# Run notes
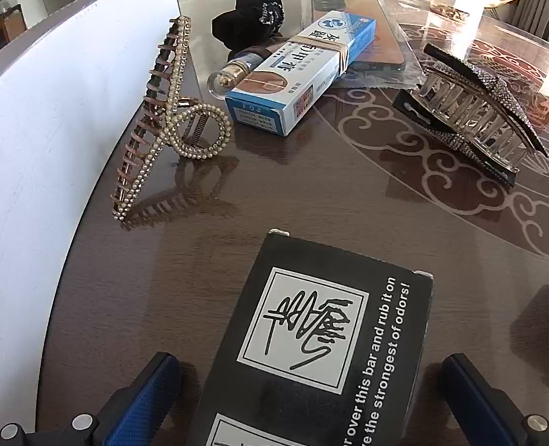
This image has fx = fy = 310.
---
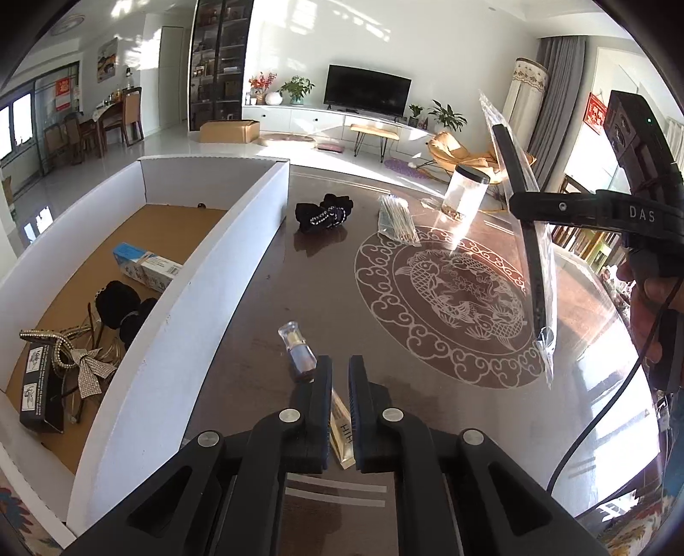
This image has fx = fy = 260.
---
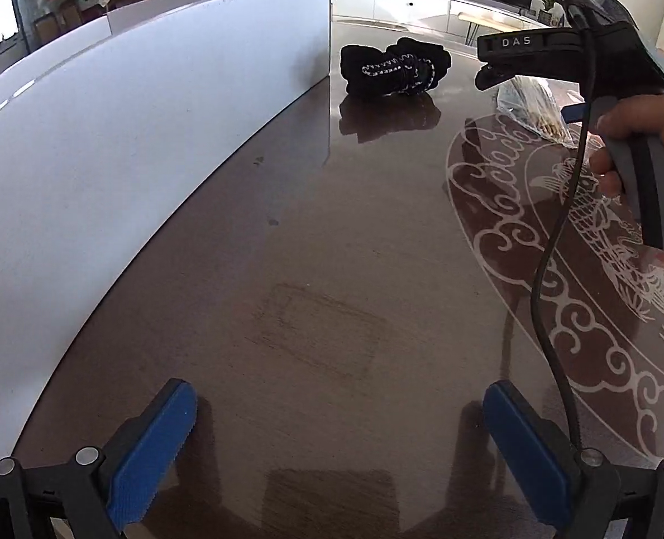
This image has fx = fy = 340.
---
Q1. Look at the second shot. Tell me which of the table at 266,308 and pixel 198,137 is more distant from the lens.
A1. pixel 198,137

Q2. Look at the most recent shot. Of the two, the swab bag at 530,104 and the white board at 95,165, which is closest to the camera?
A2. white board

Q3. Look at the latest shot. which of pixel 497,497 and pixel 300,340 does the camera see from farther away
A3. pixel 300,340

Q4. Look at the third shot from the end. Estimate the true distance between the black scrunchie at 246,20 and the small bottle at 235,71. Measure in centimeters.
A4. 8

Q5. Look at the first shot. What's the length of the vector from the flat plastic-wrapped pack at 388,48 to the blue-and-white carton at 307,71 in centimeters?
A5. 10

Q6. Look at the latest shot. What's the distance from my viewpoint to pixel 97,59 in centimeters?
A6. 9

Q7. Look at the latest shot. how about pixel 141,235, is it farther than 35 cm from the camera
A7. no

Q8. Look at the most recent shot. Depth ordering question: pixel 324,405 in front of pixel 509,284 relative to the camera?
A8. yes

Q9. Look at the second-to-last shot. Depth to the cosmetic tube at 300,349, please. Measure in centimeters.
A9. 25

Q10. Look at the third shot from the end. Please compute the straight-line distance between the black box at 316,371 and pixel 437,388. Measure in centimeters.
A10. 6

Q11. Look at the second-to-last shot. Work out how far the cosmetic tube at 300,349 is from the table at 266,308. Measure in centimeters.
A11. 7

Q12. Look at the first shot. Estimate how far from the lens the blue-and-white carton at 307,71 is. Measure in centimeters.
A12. 18

